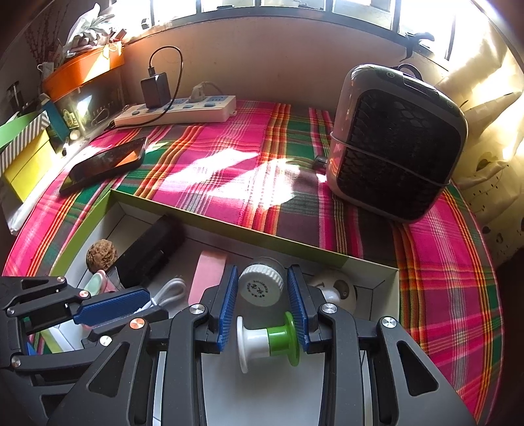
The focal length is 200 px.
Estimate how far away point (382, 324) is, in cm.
6.2
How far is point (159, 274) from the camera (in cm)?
13.4
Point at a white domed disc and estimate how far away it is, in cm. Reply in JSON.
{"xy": [338, 290], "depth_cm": 11.0}
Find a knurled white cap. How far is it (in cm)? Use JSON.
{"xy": [260, 284], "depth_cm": 10.7}
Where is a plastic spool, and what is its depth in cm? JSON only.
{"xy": [269, 339], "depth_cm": 9.0}
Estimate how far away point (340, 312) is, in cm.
7.3
